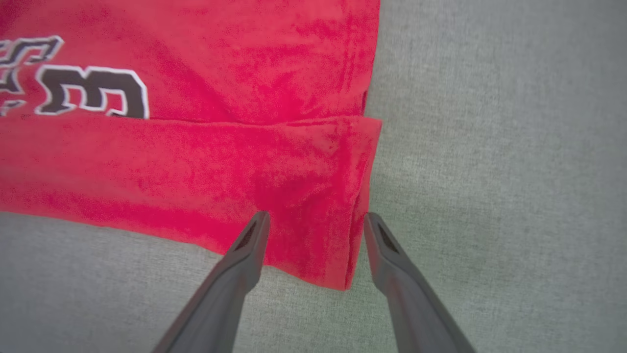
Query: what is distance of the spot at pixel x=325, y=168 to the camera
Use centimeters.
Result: Roughly 13 centimeters from the viewpoint.
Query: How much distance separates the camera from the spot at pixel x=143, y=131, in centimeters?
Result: The depth is 14 centimeters.
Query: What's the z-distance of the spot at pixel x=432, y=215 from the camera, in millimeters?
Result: 146 millimeters, roughly.
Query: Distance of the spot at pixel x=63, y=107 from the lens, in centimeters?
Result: I'd estimate 16 centimeters.
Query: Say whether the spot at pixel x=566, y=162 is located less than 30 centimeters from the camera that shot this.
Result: yep
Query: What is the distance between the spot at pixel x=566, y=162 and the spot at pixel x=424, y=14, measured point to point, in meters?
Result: It's about 0.13 meters.
